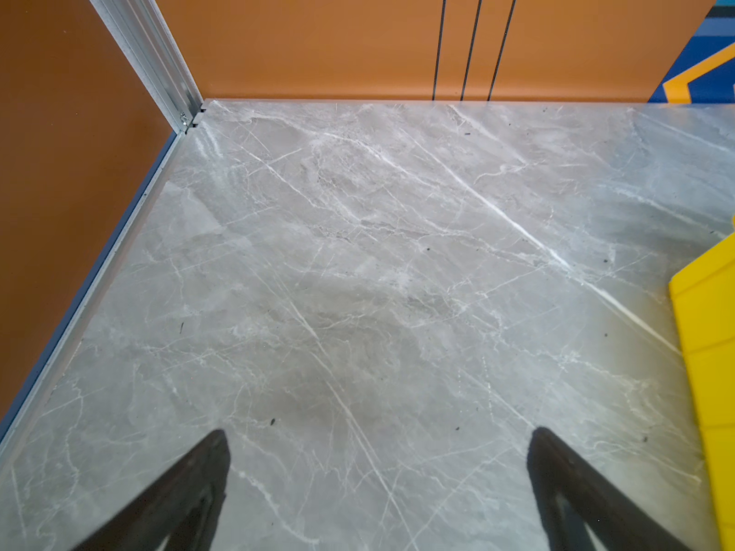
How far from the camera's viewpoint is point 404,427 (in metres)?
0.205

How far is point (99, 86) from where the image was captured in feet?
1.097

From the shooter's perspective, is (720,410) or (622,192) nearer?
(720,410)

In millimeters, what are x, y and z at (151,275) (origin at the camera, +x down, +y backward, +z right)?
(0, -279, -186)

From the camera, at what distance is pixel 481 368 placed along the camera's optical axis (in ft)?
0.717

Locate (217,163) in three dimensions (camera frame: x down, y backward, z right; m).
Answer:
(-0.113, -0.343, -0.161)

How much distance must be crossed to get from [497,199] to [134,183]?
1.345 ft

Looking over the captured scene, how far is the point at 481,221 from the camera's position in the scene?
28.0cm

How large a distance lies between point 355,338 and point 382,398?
0.149 feet

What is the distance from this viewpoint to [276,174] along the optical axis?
0.329m

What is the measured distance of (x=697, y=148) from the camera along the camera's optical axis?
30.5 centimetres

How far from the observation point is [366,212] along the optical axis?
29.6 centimetres

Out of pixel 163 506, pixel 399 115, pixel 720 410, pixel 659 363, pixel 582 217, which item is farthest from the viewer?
pixel 399 115

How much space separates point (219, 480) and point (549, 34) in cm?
46.5

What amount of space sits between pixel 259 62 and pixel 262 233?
0.798 ft

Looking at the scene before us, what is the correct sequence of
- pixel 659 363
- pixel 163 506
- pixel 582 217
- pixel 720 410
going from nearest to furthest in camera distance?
pixel 163 506, pixel 720 410, pixel 659 363, pixel 582 217

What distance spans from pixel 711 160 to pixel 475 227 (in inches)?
10.45

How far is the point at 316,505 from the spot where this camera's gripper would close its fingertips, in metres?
0.128

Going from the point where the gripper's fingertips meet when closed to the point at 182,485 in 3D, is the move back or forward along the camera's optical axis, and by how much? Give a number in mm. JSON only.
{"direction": "back", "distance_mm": 21}

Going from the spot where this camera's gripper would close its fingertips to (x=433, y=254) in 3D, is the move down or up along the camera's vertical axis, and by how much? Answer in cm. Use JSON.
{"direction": "up", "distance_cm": 6.7}

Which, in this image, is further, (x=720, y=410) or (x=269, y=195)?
(x=269, y=195)

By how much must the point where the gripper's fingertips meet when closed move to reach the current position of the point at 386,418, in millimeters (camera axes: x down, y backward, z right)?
(40, -113, 9)

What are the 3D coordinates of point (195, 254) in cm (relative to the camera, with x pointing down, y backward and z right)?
(-1.8, -28.6, -15.4)

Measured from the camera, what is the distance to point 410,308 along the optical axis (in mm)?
245

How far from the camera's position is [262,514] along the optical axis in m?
0.189

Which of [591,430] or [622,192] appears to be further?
[622,192]

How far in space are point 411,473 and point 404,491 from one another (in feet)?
0.033
